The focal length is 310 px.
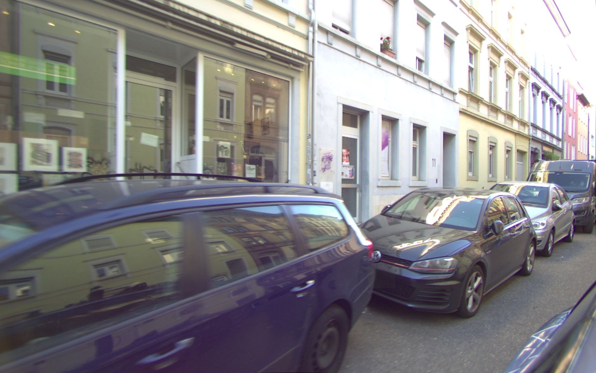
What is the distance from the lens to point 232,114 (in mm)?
9769

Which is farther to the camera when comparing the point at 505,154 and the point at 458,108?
the point at 505,154

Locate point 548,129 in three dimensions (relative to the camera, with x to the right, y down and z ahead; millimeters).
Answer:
(19133, -3854, 23184)

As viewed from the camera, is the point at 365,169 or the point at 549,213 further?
the point at 365,169

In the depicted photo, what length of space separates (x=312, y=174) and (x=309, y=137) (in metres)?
0.86

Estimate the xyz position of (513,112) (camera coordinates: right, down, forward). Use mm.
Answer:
(12236, -3762, 17191)

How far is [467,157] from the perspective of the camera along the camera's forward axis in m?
13.4

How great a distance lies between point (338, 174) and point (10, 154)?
6.28 m

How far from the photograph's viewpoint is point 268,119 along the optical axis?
8235 millimetres

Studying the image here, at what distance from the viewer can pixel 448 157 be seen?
12.9 m

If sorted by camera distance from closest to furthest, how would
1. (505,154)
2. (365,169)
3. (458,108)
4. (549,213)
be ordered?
(549,213), (365,169), (458,108), (505,154)

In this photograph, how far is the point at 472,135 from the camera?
545 inches

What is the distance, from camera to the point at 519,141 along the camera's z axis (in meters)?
18.2

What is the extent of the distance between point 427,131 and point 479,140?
5.08 metres

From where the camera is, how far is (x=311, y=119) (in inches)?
280

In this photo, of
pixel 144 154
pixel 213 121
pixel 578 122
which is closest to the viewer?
pixel 144 154

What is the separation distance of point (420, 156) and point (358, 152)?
3437 mm

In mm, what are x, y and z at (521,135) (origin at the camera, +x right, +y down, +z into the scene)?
(13689, -2766, 18534)

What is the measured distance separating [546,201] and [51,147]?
9.98 meters

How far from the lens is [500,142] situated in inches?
636

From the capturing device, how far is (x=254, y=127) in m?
8.79

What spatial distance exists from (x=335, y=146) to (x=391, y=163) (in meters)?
3.02

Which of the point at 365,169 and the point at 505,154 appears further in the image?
the point at 505,154
